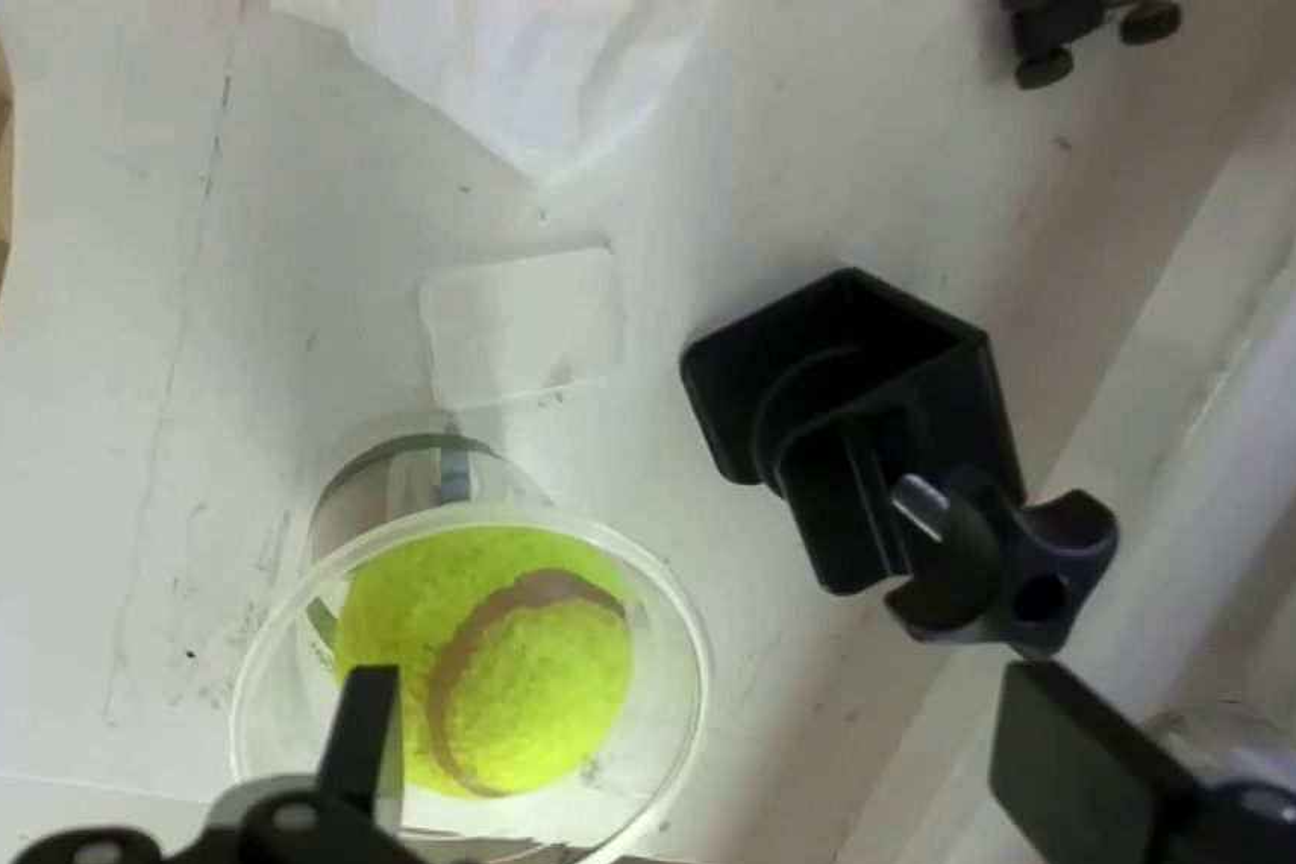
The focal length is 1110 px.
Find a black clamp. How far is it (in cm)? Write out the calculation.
Pixel: (843, 388)
Edges: (810, 556), (1000, 386)
Span in the image = sqrt((1000 - 810)^2 + (556 - 386)^2) = 255 px
Actual span ≈ 5.5 cm
Depth = focal length * actual span / span in the image = 1110 * 5.5 / 255 = 23.9 cm
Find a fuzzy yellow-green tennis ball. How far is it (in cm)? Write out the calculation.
Pixel: (485, 604)
Edges: (467, 527), (500, 795)
Span in the image = sqrt((500 - 467)^2 + (795 - 527)^2) = 270 px
Actual span ≈ 5.6 cm
Depth = focal length * actual span / span in the image = 1110 * 5.6 / 270 = 23.0 cm
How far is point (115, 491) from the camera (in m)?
0.294
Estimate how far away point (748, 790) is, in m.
0.387
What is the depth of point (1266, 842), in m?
0.108
